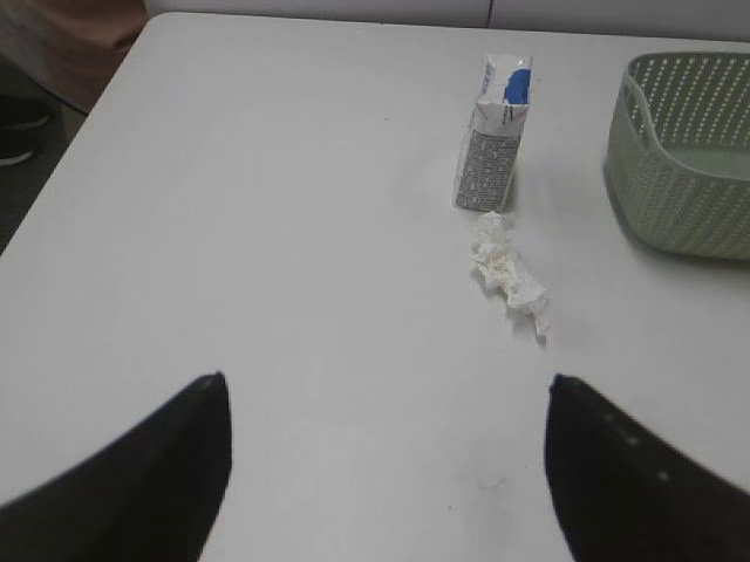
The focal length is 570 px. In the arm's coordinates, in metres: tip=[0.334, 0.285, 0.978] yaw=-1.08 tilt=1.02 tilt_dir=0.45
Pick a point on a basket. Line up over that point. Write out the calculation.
Basket: at (686, 198)
Where the gripper would land: below the image
Error right in the image ≈ 0.215 m
Error up in the image ≈ 0.228 m
Image right, in the arm's axes = (cos(yaw), sin(yaw)) = (cos(-1.08), sin(-1.08)) = (0.471, -0.882)
Image up, in the arm's axes = (-sin(yaw), cos(yaw)) = (0.882, 0.471)
Move = error right * image right + error up * image up = 0.215 * (0.471, -0.882) + 0.228 * (0.882, 0.471) = (0.302, -0.082) m
Target = tip + move = (0.334, 0.285) + (0.302, -0.082) = (0.636, 0.203) m
Length of the move = sqrt(0.302^2 + (-0.082)^2) = 0.313 m
Lined up before the move (within 0.02 m)? 0.313 >= 0.02, so no
